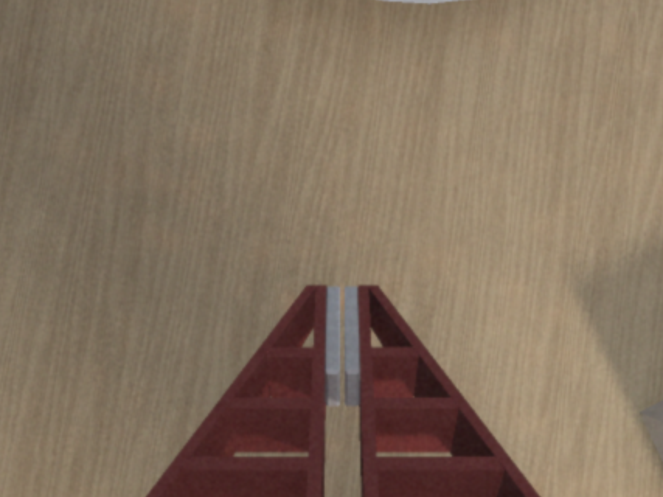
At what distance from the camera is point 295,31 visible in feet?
0.976

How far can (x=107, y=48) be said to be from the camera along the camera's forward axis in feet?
0.960

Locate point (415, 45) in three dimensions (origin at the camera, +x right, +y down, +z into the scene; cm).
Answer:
(3.8, -9.2, 30.1)

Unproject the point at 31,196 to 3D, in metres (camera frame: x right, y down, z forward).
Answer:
(-0.129, -0.023, 0.289)

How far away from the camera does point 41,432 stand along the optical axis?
0.941 feet

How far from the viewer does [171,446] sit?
0.290 meters

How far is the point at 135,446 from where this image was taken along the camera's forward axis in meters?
0.289

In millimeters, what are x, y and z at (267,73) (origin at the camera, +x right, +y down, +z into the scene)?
(-29, -78, 296)

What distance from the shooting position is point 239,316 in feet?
0.961

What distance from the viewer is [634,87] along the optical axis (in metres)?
0.306

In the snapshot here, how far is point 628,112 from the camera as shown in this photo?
0.306 m

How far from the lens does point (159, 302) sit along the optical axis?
29.1 cm
